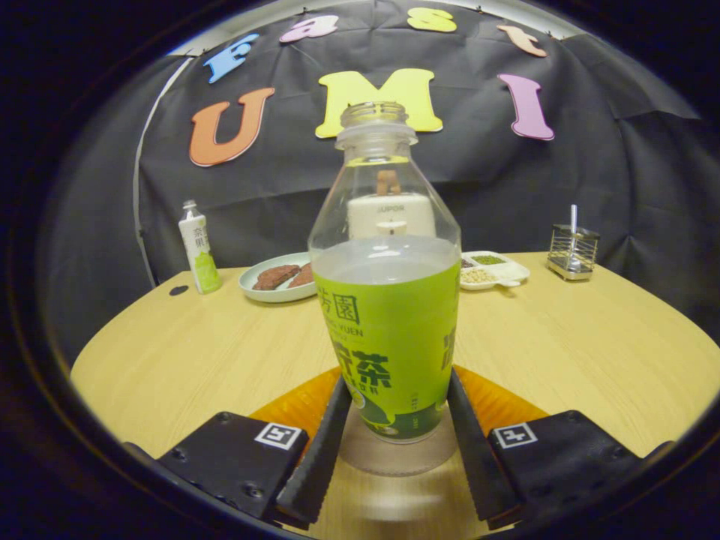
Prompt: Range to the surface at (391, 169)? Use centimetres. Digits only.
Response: 8.4

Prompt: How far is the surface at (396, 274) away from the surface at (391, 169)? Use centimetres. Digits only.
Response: 4.6

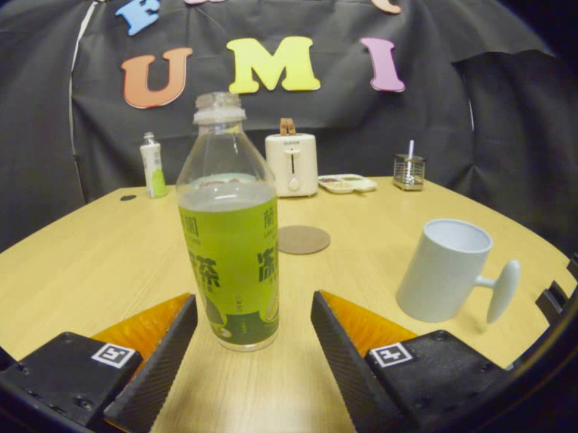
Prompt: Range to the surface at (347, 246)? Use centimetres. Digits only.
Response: 33.0

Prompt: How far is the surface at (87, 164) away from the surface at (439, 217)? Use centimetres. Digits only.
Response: 117.3

